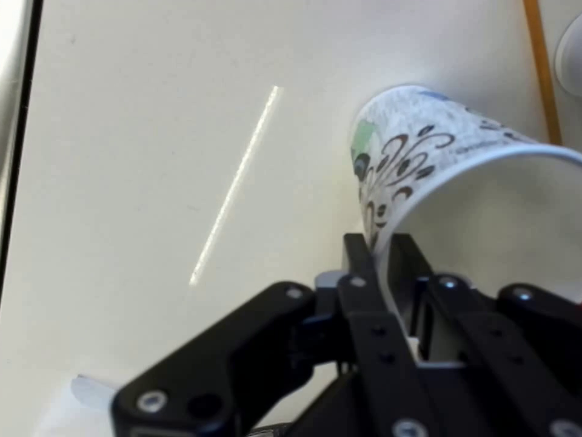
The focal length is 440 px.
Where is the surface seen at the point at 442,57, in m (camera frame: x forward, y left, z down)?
(0.224, -0.076, -0.081)

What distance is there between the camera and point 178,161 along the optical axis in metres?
0.25

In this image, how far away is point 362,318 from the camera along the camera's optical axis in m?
0.10

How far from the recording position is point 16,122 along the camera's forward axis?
0.836ft

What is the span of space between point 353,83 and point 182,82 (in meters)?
0.09

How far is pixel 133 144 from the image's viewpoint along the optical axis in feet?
0.80

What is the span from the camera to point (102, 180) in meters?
0.26

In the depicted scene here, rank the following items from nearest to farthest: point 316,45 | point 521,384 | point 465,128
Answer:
point 521,384 → point 465,128 → point 316,45

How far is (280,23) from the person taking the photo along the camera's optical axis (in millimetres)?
213

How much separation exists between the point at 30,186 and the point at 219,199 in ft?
0.35

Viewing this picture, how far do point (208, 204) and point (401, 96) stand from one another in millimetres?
126

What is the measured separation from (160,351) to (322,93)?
224mm

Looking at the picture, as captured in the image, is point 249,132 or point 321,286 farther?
point 249,132

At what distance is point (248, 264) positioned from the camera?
292mm

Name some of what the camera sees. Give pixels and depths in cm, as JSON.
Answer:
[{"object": "brown stick", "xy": [542, 67], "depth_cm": 22.8}]

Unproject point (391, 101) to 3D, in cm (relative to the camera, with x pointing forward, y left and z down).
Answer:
(21.4, -4.8, -5.6)

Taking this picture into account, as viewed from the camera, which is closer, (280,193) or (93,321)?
(280,193)

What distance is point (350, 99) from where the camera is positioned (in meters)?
0.23
